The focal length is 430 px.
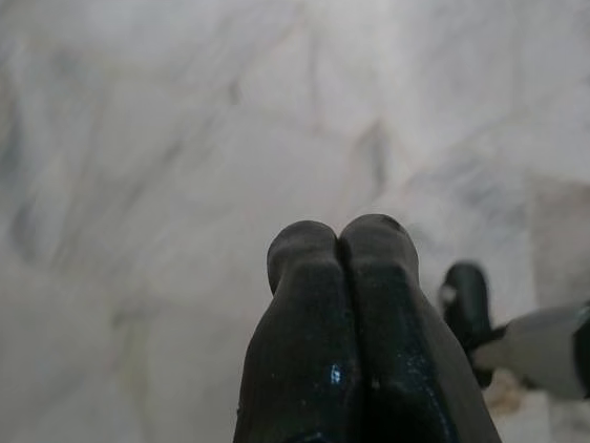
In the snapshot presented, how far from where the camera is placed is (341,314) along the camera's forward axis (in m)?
0.06

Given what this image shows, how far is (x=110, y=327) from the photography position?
625 mm

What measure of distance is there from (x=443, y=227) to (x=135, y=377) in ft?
1.66

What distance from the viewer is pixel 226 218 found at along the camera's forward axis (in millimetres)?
630

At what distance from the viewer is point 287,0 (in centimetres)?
64.2

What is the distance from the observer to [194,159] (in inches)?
24.82

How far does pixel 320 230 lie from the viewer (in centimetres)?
9.5

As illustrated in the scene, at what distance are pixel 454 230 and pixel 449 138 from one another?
14.1 centimetres

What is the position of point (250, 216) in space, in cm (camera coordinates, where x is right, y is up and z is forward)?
(-6.6, 0.7, 63.2)

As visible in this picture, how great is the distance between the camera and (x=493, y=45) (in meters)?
0.66

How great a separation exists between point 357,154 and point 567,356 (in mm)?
380

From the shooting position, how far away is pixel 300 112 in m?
0.64

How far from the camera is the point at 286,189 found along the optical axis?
24.99 inches

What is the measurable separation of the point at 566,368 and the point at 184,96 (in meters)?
0.57

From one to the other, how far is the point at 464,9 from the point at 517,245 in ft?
1.23

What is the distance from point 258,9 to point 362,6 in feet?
0.52

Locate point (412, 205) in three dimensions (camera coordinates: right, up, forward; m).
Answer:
(0.176, 0.024, 0.641)

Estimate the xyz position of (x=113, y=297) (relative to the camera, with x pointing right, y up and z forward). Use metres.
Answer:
(-0.262, -0.110, 0.624)
